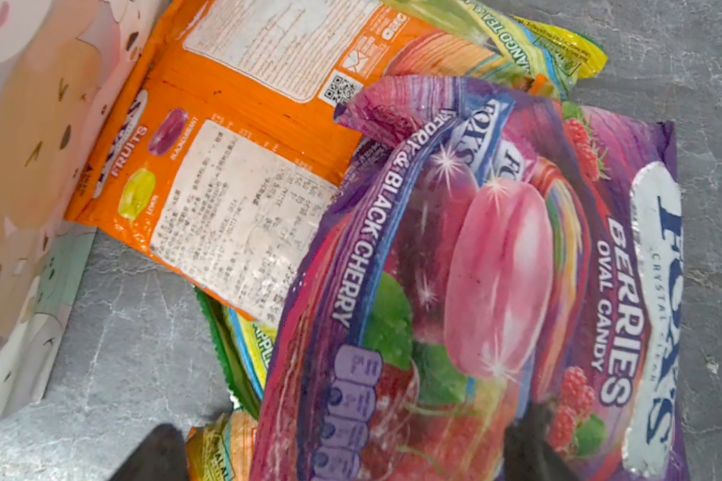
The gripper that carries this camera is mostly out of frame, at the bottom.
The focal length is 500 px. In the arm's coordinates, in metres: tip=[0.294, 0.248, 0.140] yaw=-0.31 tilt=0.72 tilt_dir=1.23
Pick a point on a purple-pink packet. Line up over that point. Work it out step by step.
Purple-pink packet: at (478, 296)
Spot straight below the gripper: (331, 416)
Offset right in the image ≈ 0.040 m
Offset up in the image ≈ 0.027 m
Image right, in the arm's axes = (cos(yaw), sin(yaw)) = (cos(-0.31), sin(-0.31)) = (0.952, -0.305)
Image up, in the arm's axes = (-sin(yaw), cos(yaw)) = (0.305, 0.952)
Move = offset right × image right + offset up × image up = 0.040 × (0.952, -0.305) + 0.027 × (0.305, 0.952) = (0.046, 0.014) m
Target = tip + move = (0.294, 0.248) + (0.046, 0.014) = (0.340, 0.262) m
Length of the move = √(0.046² + 0.014²) = 0.048 m
Already lined up (within 0.02 m)? 0.048 ≥ 0.02, so no
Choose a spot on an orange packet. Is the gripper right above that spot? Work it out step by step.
Orange packet: at (241, 104)
Spot straight below the gripper: (331, 416)
Offset right in the image ≈ -0.031 m
Offset up in the image ≈ 0.090 m
Image right, in the arm's axes = (cos(yaw), sin(yaw)) = (cos(-0.31), sin(-0.31)) = (0.952, -0.305)
Image up, in the arm's axes = (-sin(yaw), cos(yaw)) = (0.305, 0.952)
Move = offset right × image right + offset up × image up = -0.031 × (0.952, -0.305) + 0.090 × (0.305, 0.952) = (-0.002, 0.095) m
Target = tip + move = (0.294, 0.248) + (-0.002, 0.095) = (0.292, 0.343) m
Length of the move = √((-0.002)² + 0.095²) = 0.095 m
Lined up (within 0.02 m)? 0.095 ≥ 0.02, so no
